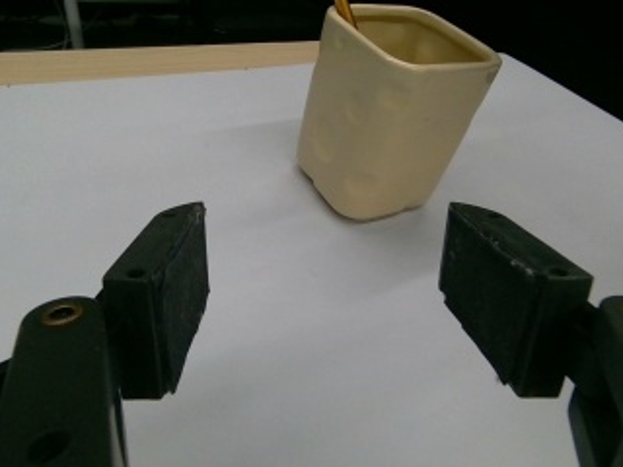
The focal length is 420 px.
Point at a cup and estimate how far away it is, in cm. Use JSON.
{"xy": [405, 71], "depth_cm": 20.3}
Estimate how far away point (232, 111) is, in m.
0.353
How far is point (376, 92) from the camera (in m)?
0.217
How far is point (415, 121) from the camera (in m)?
0.225
